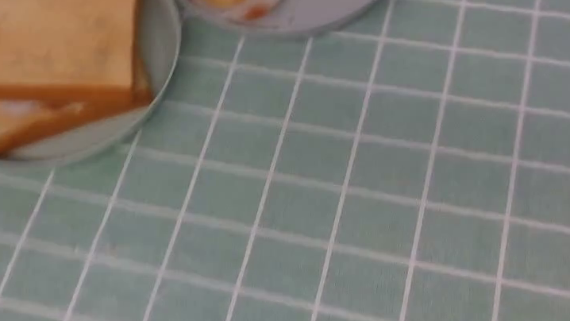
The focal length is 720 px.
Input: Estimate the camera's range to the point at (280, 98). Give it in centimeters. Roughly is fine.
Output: Roughly 49 cm.
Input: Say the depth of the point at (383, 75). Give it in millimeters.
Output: Roughly 496 mm.
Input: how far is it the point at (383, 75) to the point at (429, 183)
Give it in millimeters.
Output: Straight line: 87 mm.
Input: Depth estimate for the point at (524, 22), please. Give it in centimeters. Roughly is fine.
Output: 51 cm from the camera.
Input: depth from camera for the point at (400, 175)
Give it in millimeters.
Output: The camera is 456 mm from the point at (400, 175).
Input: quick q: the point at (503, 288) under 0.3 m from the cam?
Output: no
